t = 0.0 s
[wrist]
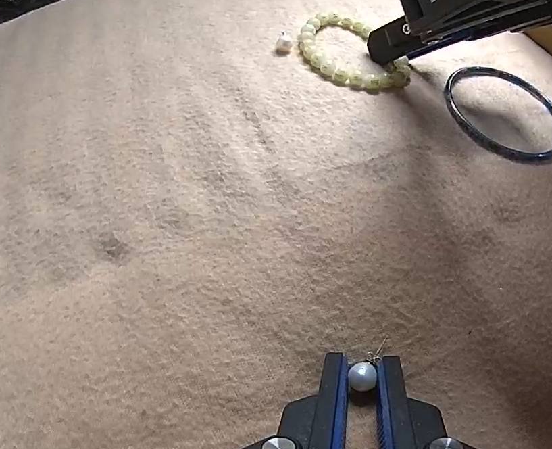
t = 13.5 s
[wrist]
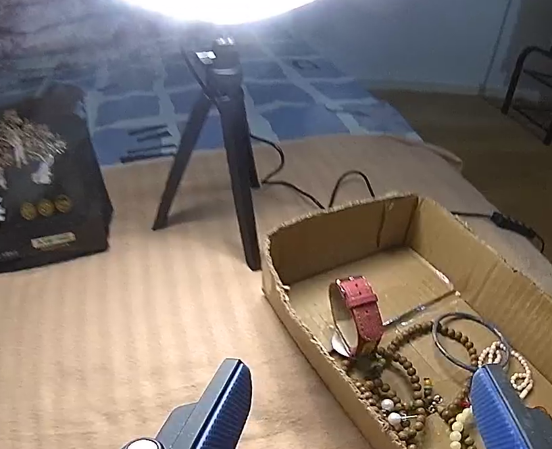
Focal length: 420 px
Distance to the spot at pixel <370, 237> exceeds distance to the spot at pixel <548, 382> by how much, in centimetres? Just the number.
11.6
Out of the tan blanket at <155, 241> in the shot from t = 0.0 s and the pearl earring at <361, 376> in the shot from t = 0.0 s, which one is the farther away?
tan blanket
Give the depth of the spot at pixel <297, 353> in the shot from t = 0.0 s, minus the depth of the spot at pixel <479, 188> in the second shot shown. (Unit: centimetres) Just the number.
-105.1
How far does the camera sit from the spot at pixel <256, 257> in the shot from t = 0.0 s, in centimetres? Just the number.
13.7
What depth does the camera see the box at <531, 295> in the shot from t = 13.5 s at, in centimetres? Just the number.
28.2
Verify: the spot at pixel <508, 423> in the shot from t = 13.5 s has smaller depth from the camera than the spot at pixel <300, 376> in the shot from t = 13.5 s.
Yes.
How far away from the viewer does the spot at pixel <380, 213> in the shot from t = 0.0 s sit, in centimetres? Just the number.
14.7
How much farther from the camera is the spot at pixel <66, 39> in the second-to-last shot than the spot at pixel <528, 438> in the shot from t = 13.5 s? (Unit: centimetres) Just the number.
14.6
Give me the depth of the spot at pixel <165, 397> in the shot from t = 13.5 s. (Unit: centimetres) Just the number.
27.3
